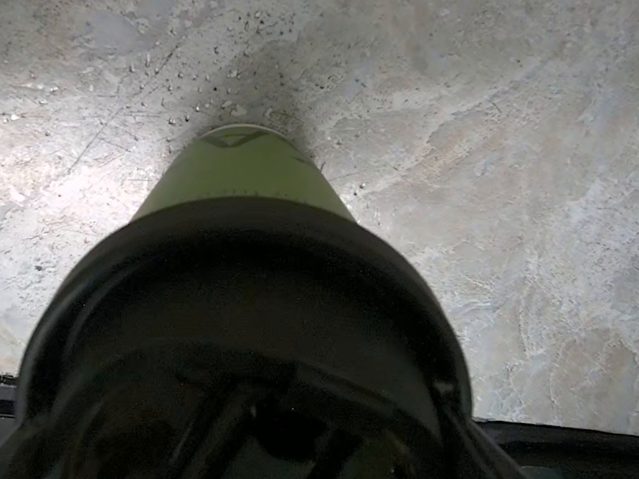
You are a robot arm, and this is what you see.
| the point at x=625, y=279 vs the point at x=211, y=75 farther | point at x=625, y=279 |
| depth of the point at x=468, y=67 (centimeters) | 18.9 |
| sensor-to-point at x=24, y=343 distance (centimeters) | 20.8 |
